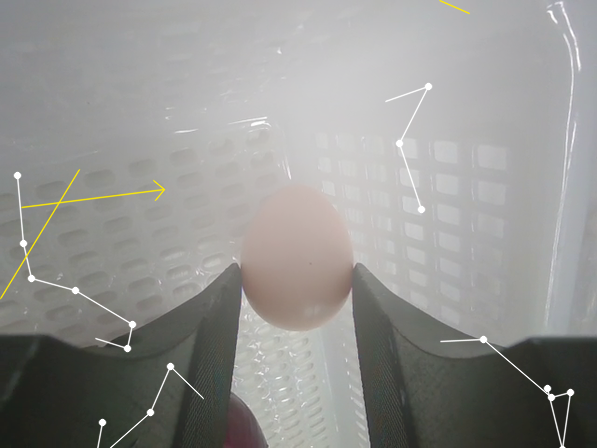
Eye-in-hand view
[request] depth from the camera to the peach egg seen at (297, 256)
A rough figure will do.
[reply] 0.13 m.
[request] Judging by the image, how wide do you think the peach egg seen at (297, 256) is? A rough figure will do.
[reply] 0.04 m.
